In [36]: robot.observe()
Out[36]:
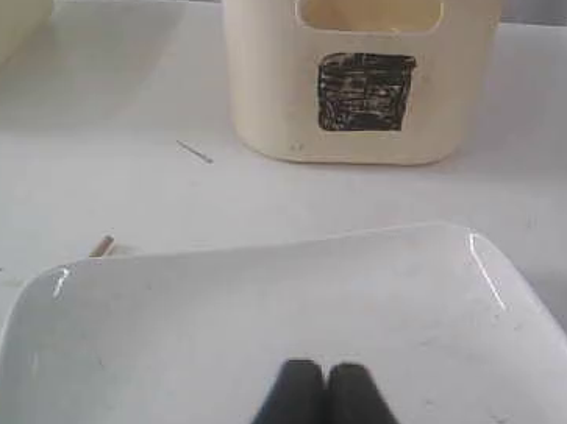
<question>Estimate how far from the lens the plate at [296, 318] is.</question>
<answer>377 mm.</answer>
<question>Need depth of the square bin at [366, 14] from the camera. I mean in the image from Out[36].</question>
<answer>563 mm.</answer>
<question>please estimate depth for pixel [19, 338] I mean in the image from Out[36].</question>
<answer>346 mm.</answer>
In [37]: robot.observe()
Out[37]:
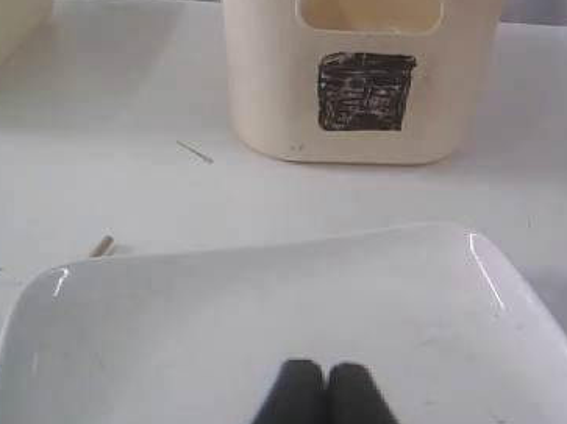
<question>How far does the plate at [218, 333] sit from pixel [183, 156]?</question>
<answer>171 mm.</answer>
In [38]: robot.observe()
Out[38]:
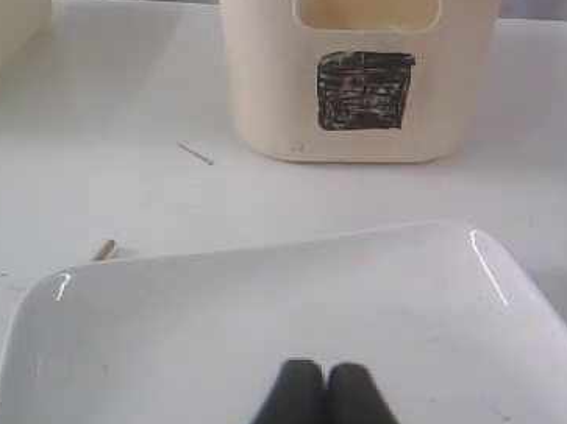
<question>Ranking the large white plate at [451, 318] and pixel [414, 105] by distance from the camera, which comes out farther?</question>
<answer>Pixel [414, 105].</answer>
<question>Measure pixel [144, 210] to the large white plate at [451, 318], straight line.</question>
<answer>192 mm.</answer>
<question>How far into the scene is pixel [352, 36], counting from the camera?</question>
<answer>400 mm.</answer>
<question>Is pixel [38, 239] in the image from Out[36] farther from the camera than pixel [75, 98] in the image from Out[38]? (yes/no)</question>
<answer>No.</answer>
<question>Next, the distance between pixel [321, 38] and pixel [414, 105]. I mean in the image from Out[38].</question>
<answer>74 mm.</answer>
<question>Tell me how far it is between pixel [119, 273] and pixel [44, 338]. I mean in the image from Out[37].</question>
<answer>45 mm.</answer>
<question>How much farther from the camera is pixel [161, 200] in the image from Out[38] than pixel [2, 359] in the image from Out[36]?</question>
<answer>136 mm.</answer>
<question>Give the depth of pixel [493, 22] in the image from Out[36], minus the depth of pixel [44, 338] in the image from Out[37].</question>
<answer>56 mm.</answer>
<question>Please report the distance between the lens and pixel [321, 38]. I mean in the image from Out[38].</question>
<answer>403 mm.</answer>
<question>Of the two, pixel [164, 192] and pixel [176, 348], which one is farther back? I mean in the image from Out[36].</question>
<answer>Pixel [164, 192].</answer>
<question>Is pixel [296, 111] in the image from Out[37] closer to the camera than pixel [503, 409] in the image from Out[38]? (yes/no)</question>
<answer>No.</answer>
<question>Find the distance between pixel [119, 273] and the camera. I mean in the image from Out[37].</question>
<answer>373 mm.</answer>
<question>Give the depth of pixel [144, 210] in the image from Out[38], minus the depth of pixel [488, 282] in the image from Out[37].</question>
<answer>67 mm.</answer>
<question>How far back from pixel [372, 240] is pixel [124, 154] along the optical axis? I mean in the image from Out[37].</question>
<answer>105 mm.</answer>
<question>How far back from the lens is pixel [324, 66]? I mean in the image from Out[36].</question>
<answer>418 mm.</answer>
